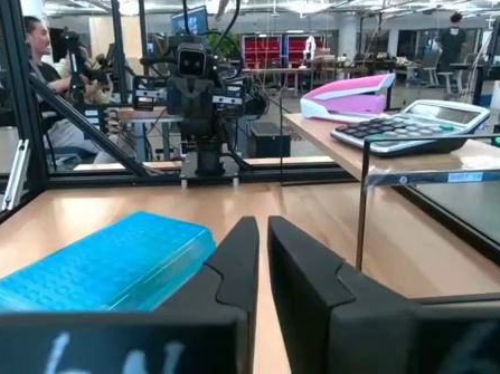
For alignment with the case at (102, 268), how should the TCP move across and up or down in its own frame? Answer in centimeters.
14 cm to the left and 16 cm down

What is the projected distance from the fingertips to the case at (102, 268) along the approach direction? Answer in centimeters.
20 cm

